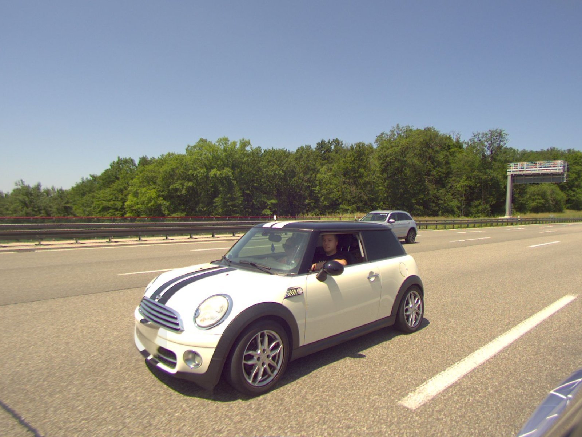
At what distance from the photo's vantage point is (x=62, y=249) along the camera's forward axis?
541 inches

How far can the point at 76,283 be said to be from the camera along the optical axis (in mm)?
7488

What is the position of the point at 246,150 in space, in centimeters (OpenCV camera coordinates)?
(-909, -1312, 7179)

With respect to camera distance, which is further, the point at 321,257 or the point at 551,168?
the point at 551,168

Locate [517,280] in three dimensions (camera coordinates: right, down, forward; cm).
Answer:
(508, 134, 842)

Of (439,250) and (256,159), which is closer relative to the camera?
(439,250)

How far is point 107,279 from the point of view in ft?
25.7

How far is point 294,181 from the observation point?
2836 inches

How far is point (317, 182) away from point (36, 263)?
233 feet

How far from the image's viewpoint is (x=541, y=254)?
13.9m

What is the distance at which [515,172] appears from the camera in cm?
5902

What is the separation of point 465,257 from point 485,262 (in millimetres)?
1297

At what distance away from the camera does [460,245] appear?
17.7 m

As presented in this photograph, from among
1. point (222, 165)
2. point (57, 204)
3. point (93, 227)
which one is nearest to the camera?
point (93, 227)

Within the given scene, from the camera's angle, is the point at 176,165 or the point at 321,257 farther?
the point at 176,165

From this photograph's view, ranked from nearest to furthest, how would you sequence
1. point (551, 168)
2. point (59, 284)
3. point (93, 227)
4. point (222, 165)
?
point (59, 284) → point (93, 227) → point (551, 168) → point (222, 165)

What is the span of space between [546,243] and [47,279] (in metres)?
22.1

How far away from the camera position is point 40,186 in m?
59.0

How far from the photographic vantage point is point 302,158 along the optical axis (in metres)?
79.6

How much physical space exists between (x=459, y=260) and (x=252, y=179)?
66.7m

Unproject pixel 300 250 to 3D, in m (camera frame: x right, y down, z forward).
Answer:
(0.12, 0.39, 4.74)

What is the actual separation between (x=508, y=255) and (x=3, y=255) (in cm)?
1771

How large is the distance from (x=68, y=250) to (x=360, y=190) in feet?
229
